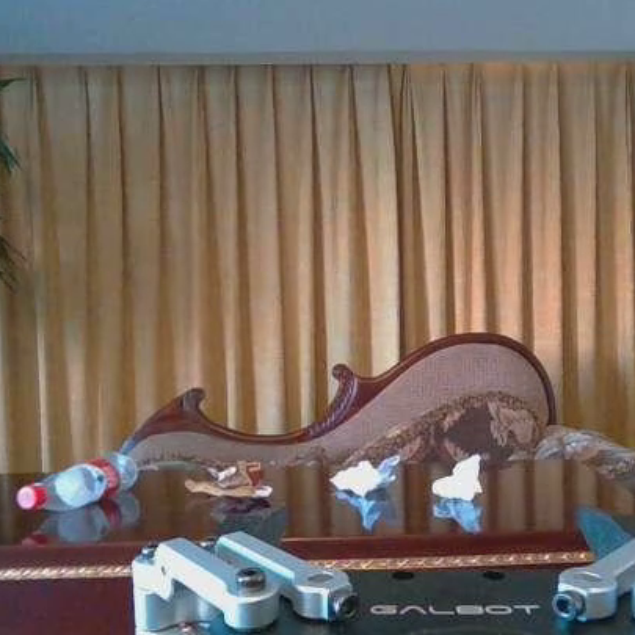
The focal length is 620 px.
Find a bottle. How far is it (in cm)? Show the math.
Pixel: (82, 485)
Endpoints: (21, 506), (107, 475)
Size in the image = sqrt((107 - 21)^2 + (506 - 475)^2) = 91 px
Real size ≈ 12.1 cm
Depth = focal length * real size / size in the image = 620 * 12.1 / 91 = 82.4 cm
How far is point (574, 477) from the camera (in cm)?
101.4
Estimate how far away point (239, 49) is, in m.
2.60
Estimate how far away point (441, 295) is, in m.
2.91
